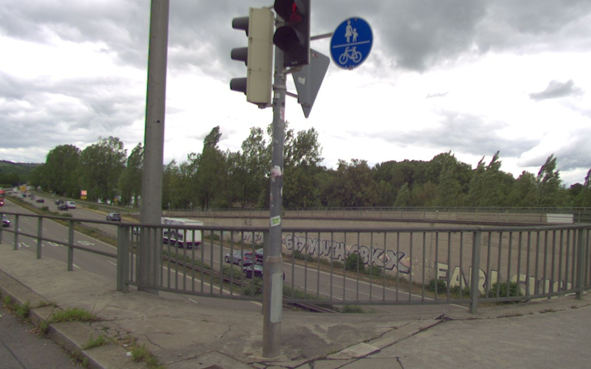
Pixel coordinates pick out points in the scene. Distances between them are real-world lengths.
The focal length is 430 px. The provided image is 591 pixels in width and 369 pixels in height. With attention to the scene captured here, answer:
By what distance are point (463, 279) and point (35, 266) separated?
107 ft

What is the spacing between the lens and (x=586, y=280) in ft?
91.5

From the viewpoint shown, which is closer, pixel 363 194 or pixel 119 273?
pixel 119 273

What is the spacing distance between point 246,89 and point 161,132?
3422 millimetres

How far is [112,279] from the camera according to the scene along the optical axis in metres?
34.9

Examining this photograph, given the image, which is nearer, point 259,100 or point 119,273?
point 259,100

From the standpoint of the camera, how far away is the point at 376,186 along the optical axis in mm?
57570

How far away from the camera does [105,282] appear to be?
111ft

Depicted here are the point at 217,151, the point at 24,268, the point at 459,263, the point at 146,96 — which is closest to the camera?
the point at 146,96

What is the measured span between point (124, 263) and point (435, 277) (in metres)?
29.2

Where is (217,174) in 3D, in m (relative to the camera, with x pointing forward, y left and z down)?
(78.62, 13.88, -1.66)

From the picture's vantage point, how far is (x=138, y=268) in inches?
1591

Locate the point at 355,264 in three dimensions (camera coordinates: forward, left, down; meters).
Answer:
(42.67, -6.10, 7.83)

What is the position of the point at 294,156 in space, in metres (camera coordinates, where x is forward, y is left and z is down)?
(76.45, 0.02, -4.81)

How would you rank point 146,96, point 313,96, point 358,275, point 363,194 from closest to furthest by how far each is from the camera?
point 313,96 → point 146,96 → point 358,275 → point 363,194

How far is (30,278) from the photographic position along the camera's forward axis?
24.7 ft

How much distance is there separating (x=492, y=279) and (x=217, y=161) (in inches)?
2224

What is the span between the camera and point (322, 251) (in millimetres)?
47410

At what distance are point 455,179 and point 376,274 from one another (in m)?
15.4

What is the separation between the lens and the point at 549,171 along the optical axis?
40.3 metres

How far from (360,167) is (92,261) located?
33.9 meters

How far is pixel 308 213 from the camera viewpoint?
59.1 meters
